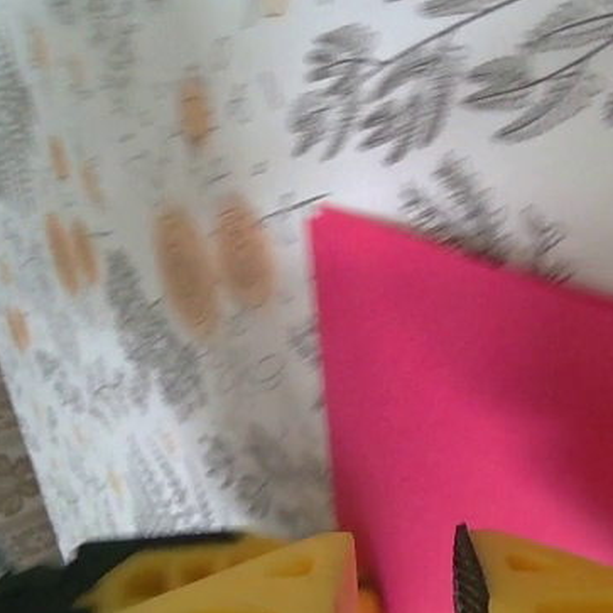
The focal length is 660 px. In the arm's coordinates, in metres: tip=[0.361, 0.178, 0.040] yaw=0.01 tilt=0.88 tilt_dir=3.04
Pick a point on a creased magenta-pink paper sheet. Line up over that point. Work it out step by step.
Creased magenta-pink paper sheet: pixel (563, 417)
Going straight down, the gripper lands at: (533, 484)
Error right in the picture ≈ 0.005 m
Error up in the picture ≈ 0.015 m
Picture right, in the arm's axes = (cos(yaw), sin(yaw)) = (cos(0.01), sin(0.01)) = (1.000, 0.010)
Picture up, in the arm's axes = (-sin(yaw), cos(yaw)) = (-0.010, 1.000)
Move = error right * picture right + error up * picture up = 0.005 * (1.000, 0.010) + 0.015 * (-0.010, 1.000) = (0.005, 0.015) m
Target = tip + move = (0.361, 0.178) + (0.005, 0.015) = (0.366, 0.193) m
Length of the move = sqrt(0.005^2 + 0.015^2) = 0.016 m
Already lined up (within 0.02 m)? 0.016 < 0.02, so yes
